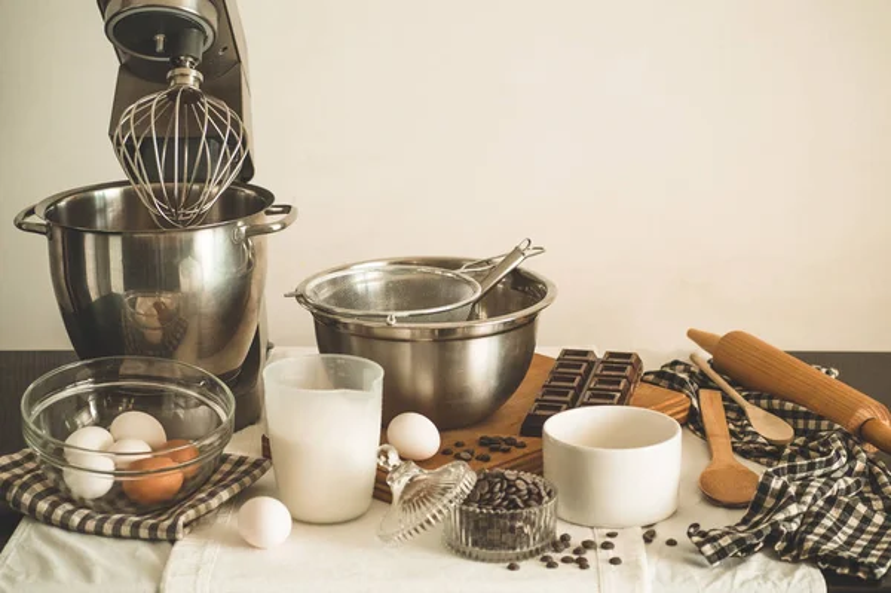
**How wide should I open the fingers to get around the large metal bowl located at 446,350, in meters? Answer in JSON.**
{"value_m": 0.204}

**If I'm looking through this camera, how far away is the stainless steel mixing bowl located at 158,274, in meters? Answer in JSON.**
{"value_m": 1.684}

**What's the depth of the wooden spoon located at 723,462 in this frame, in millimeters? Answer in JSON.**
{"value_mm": 1700}

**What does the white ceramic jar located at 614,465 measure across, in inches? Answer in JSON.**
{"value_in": 4.7}

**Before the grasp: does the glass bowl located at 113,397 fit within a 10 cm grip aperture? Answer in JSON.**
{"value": false}

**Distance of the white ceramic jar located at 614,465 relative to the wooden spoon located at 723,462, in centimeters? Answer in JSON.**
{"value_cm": 17.3}

